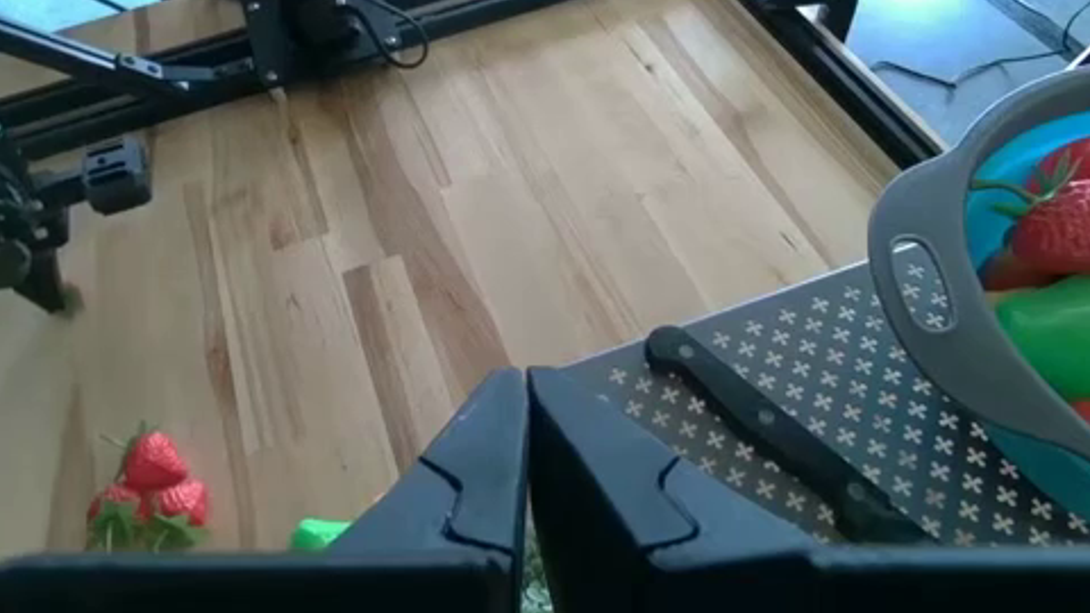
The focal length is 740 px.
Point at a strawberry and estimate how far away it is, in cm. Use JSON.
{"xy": [155, 468], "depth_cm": 42.6}
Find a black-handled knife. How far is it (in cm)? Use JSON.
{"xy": [870, 523], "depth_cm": 26.0}
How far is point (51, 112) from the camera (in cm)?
65.0
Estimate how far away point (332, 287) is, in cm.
52.0
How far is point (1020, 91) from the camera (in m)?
0.271
